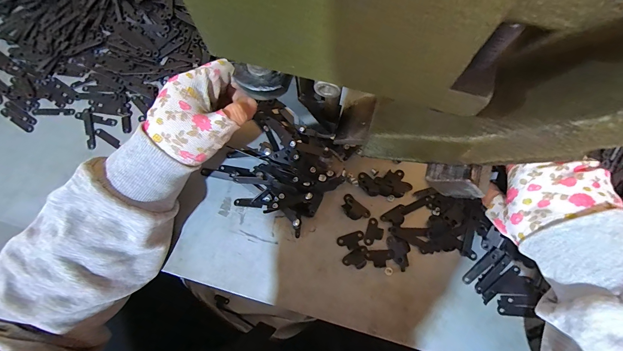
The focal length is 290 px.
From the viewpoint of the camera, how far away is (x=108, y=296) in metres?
0.265

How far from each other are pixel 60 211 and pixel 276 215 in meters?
0.186

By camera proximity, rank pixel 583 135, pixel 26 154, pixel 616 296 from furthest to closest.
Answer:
1. pixel 26 154
2. pixel 616 296
3. pixel 583 135

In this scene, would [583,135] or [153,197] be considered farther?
[153,197]

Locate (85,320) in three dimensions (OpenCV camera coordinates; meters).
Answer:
(-0.204, 0.131, 0.266)

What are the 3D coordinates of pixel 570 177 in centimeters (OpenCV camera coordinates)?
(20.7, 0.2, 23.6)

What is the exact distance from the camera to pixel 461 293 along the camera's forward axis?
29.6 centimetres

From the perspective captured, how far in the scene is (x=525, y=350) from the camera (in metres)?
0.280

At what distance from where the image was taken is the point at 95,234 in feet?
0.806

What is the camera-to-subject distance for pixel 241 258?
30.9 cm

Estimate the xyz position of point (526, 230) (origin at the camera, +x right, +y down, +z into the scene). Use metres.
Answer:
(0.174, 0.045, 0.239)

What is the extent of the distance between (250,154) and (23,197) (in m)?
0.260

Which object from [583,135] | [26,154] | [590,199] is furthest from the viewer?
[26,154]

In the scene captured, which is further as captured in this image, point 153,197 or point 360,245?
point 360,245

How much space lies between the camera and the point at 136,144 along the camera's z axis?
0.793 feet

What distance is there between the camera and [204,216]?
319 mm

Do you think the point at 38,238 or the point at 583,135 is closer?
the point at 583,135

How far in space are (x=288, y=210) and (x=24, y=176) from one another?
12.18 inches

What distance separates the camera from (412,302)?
29.4 centimetres

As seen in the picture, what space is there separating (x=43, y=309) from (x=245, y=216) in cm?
18.0

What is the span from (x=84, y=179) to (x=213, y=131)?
107mm

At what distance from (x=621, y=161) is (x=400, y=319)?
0.976ft

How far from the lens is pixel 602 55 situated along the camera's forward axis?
85 mm
